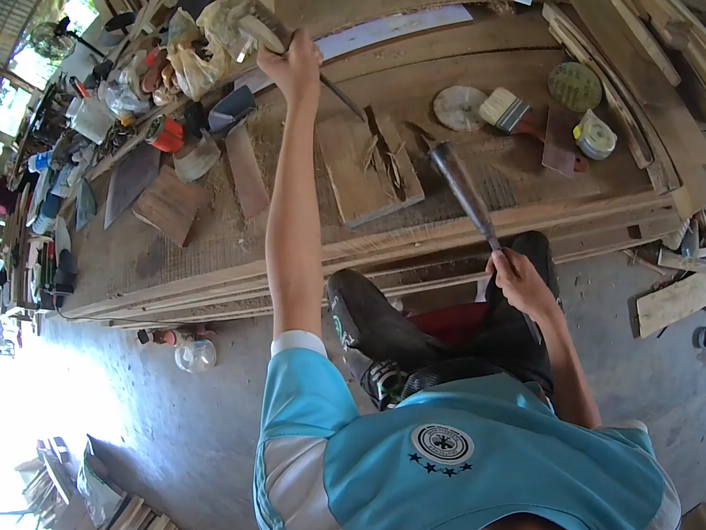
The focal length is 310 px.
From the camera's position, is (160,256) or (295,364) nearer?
(295,364)

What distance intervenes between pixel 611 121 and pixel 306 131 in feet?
1.55

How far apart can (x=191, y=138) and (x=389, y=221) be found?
1.697 feet

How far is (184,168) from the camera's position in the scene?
55.6 centimetres

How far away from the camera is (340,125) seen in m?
0.43

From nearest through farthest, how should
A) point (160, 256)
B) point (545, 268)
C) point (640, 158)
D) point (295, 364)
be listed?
point (295, 364)
point (640, 158)
point (545, 268)
point (160, 256)

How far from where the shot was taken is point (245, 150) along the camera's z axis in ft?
1.73

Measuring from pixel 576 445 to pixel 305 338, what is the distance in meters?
0.25

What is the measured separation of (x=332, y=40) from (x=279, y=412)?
63.3 centimetres

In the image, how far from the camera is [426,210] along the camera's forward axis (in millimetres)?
413

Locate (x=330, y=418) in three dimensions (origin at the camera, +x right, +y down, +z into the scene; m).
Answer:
(-0.021, 0.124, 0.229)

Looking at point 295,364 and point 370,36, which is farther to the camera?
point 370,36

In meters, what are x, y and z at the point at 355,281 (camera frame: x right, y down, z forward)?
(0.005, 0.032, 0.594)

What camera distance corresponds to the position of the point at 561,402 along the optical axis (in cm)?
29.4

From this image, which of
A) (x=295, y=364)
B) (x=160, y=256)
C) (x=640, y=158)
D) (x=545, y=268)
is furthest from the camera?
(x=160, y=256)

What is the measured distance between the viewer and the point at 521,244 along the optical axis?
1.688ft

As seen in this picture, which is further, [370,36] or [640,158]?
[370,36]

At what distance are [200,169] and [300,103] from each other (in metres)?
0.37

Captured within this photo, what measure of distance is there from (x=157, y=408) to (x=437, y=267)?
1.70 metres

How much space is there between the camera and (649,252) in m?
0.75

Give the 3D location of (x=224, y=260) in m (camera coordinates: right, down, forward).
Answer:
(-0.224, -0.007, 0.507)

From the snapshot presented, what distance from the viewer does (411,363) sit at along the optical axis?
498mm

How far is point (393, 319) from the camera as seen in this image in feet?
1.80
